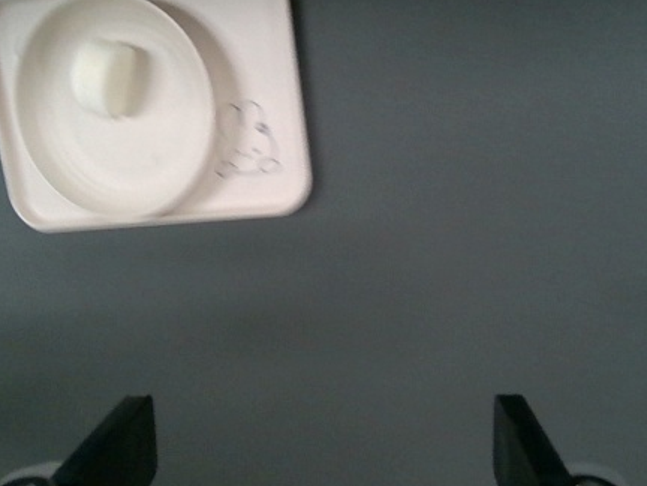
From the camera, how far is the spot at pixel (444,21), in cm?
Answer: By my estimate, the spot at pixel (444,21) is 43.4 centimeters from the camera.
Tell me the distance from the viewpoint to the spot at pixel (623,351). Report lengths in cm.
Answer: The estimated depth of the spot at pixel (623,351) from the camera is 46.4 centimeters.
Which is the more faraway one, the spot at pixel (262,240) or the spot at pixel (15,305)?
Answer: Between the spot at pixel (262,240) and the spot at pixel (15,305), the object deeper in the scene is the spot at pixel (15,305).
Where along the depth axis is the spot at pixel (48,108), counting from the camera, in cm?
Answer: The estimated depth of the spot at pixel (48,108) from the camera is 53.9 centimeters.
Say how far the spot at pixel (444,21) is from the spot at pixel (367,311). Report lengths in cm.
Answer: The straight-line distance between the spot at pixel (444,21) and the spot at pixel (367,311) is 24.7 centimeters.
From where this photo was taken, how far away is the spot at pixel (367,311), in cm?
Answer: By my estimate, the spot at pixel (367,311) is 50.9 centimeters from the camera.
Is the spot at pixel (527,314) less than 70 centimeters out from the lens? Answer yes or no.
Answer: Yes
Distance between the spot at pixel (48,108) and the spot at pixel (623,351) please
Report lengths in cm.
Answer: Between the spot at pixel (48,108) and the spot at pixel (623,351), the distance is 54.7 centimeters.
